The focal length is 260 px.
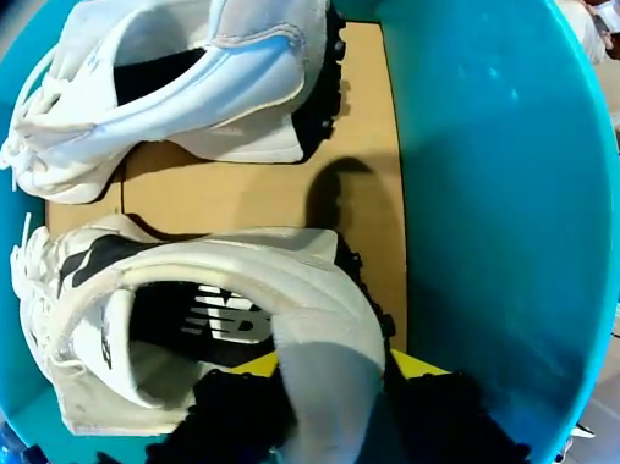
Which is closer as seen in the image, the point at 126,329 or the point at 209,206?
the point at 126,329

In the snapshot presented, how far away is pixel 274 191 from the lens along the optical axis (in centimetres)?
16.0

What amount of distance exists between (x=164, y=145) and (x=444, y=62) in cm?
18.1

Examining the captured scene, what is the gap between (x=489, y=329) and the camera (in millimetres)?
72

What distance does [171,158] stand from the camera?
0.161 meters

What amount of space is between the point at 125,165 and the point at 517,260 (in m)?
0.244

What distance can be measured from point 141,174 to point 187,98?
123 mm

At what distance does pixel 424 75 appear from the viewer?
10.5 cm

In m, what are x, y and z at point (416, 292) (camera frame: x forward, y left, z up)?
(0.146, -0.066, -0.037)

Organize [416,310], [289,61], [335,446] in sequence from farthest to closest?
[416,310] → [289,61] → [335,446]

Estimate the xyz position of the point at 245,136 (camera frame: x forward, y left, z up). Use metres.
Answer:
(0.128, 0.035, 0.051)

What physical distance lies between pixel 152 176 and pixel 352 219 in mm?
148

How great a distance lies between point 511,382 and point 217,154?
18.2 cm

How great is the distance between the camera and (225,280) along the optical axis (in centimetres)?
7.8

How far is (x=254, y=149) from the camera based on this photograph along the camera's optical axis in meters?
0.141

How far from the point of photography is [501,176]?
0.065 meters

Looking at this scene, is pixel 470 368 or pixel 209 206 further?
pixel 209 206

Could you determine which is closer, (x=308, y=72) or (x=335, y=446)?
(x=335, y=446)

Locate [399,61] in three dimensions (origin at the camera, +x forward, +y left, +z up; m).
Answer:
(0.133, -0.053, 0.113)

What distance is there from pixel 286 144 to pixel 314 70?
0.053m

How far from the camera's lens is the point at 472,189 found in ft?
0.273

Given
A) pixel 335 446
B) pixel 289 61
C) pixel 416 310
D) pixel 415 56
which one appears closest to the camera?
pixel 335 446

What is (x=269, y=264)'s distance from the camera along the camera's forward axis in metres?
0.085
